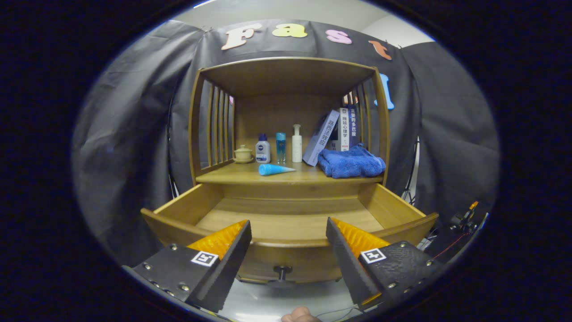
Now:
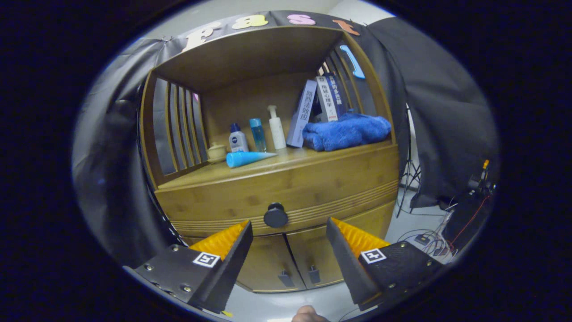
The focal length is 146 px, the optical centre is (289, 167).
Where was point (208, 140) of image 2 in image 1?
[235, 140]
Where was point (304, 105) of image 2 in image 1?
[324, 132]
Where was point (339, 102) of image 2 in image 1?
[354, 134]
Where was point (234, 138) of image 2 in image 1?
[260, 146]
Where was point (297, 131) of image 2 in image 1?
[314, 153]
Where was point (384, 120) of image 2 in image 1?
[382, 161]
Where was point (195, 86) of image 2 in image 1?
[232, 90]
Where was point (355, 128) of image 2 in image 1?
[358, 165]
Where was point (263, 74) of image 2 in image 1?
[296, 92]
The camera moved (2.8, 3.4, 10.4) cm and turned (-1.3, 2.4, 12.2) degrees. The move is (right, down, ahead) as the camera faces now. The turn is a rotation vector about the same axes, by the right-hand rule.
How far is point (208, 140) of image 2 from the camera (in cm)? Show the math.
Match in image 1: (235, 140)
Lens distortion: too large to triangulate
Depth ≈ 54.6 cm
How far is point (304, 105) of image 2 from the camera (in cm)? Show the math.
Match in image 1: (324, 132)
Lens distortion: too large to triangulate
Depth ≈ 39.5 cm
